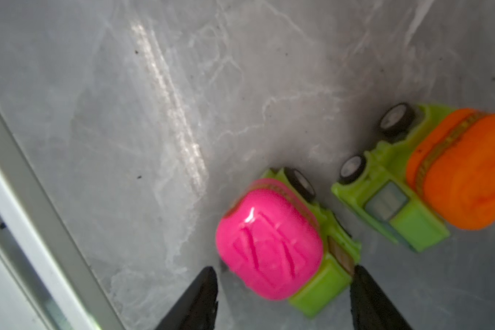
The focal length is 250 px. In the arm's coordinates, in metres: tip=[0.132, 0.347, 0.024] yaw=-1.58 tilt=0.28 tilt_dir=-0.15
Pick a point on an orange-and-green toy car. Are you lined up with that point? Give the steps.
Orange-and-green toy car: at (453, 166)
Spot straight below the gripper: (279, 259)
Gap right in the picture ≈ 0.044 m
Gap up in the picture ≈ 0.049 m
Picture right, in the arm's axes = (cos(yaw), sin(yaw)) = (cos(-1.58), sin(-1.58)) = (-0.009, -1.000)
Picture up, in the arm's axes = (-sin(yaw), cos(yaw)) = (1.000, -0.009)
Move = gap right × picture right + gap up × picture up = 0.044 × (-0.009, -1.000) + 0.049 × (1.000, -0.009) = (0.049, -0.044) m
New position = tip + move = (0.132, 0.347) + (0.049, -0.044) = (0.181, 0.303) m
Length of the move = √(0.049² + (-0.044)²) = 0.066 m
Lined up (within 0.02 m)? 0.066 ≥ 0.02, so no
